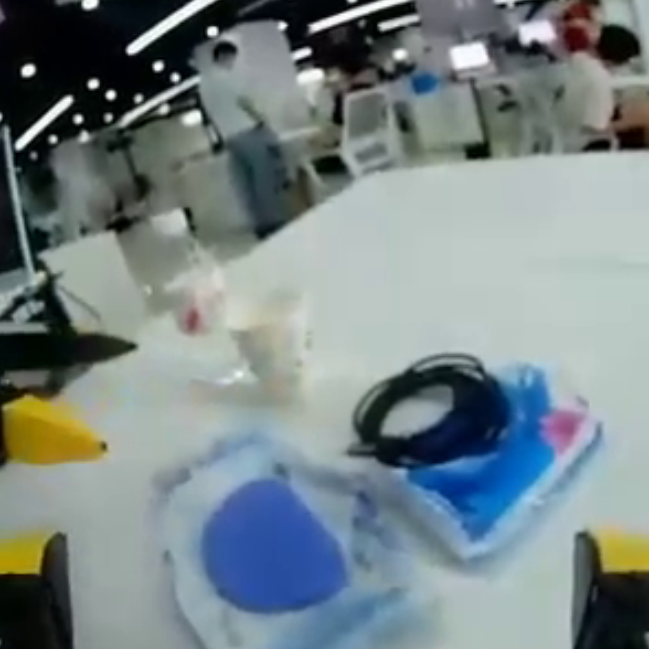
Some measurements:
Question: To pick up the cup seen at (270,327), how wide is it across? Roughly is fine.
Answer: 6 cm

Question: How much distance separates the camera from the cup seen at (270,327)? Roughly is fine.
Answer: Somewhere near 37 cm.

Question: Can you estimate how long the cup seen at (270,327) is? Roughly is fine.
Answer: It measures roughly 9 cm.

